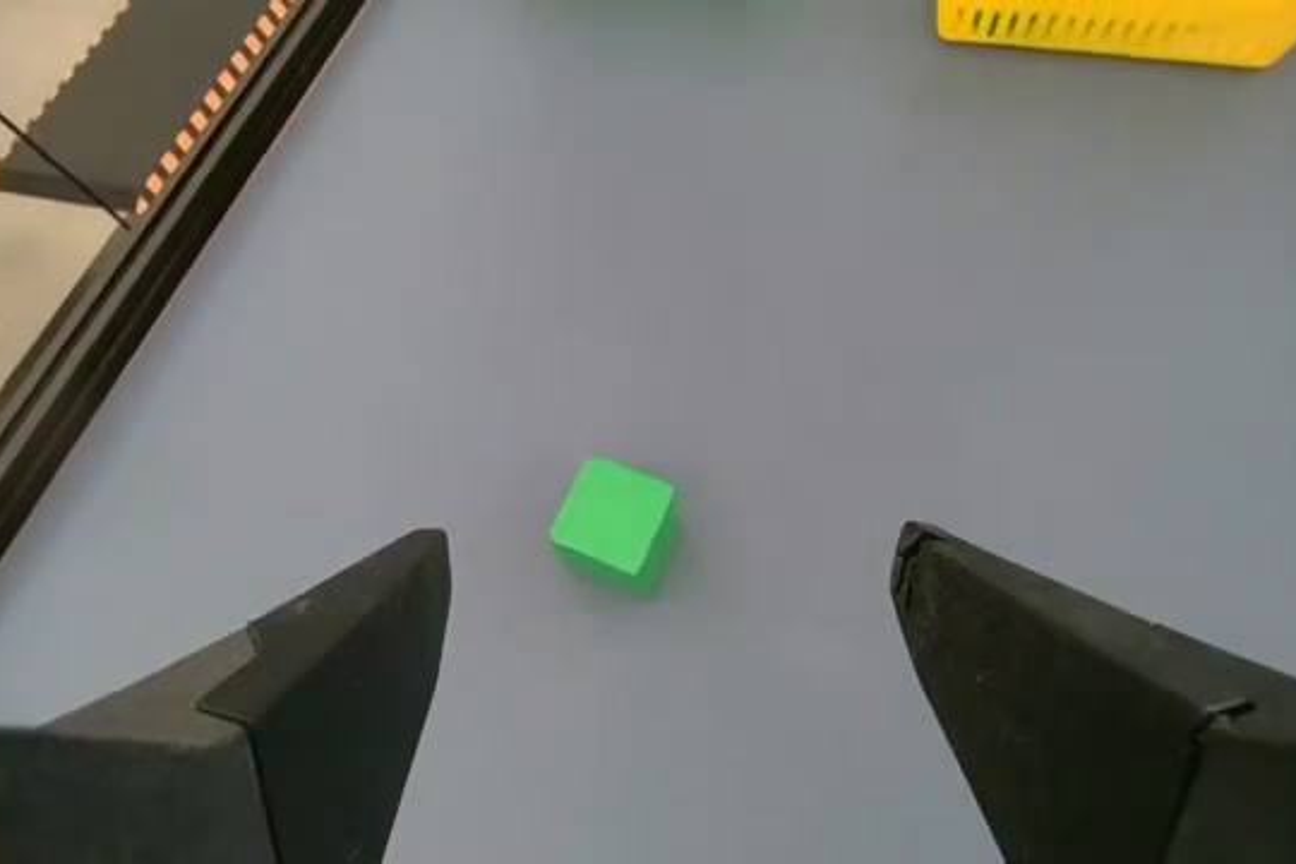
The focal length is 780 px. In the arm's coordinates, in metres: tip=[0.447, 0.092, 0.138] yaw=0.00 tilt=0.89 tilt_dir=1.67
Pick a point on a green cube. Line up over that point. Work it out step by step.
Green cube: pixel (610, 524)
Spot straight below the gripper: (697, 744)
Error right in the image ≈ -0.021 m
Error up in the image ≈ 0.057 m
Image right, in the arm's axes = (cos(yaw), sin(yaw)) = (cos(0.00), sin(0.00)) = (1.000, 0.000)
Image up, in the arm's axes = (-sin(yaw), cos(yaw)) = (0.000, 1.000)
Move = error right × image right + error up × image up = -0.021 × (1.000, 0.000) + 0.057 × (0.000, 1.000) = (-0.021, 0.057) m
Target = tip + move = (0.447, 0.092) + (-0.021, 0.057) = (0.426, 0.149) m
Length of the move = √((-0.021)² + 0.057²) = 0.061 m
Lined up before the move (within 0.02 m)? 0.061 ≥ 0.02, so no
